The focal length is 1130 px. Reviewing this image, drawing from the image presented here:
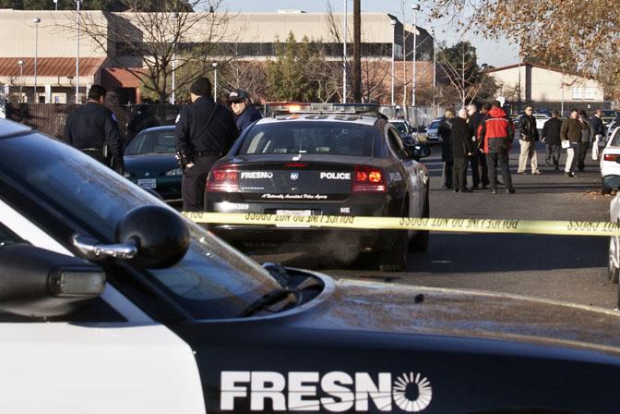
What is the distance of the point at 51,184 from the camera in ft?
10.5

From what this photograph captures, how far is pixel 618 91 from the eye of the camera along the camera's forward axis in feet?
106

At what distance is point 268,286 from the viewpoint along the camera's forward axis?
12.0 feet

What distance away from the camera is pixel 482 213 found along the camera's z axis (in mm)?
18844

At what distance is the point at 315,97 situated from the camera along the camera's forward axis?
254 ft

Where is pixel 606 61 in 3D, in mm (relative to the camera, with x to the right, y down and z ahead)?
(7424, -3637, 28375)

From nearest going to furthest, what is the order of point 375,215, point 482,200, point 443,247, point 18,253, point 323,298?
point 18,253 → point 323,298 → point 375,215 → point 443,247 → point 482,200

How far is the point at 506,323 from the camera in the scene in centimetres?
332

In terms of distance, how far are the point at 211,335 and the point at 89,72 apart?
7875 cm

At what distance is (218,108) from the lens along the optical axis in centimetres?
1245

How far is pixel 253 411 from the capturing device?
9.30 feet

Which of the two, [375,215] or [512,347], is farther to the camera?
[375,215]

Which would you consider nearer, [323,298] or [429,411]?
[429,411]

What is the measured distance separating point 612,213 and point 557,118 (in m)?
22.5

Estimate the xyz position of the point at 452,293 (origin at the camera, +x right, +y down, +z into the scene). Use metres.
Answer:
(0.50, 0.30, 3.94)

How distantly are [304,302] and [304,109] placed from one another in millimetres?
11998

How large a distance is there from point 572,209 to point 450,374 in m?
18.2

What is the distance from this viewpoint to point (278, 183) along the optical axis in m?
10.8

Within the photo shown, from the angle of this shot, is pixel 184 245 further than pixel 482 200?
No

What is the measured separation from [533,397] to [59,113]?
1139 inches

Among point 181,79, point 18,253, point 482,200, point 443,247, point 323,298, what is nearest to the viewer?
point 18,253

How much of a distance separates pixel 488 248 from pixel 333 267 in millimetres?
2956

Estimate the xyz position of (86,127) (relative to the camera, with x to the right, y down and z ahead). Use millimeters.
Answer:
(-2744, -979, 13906)
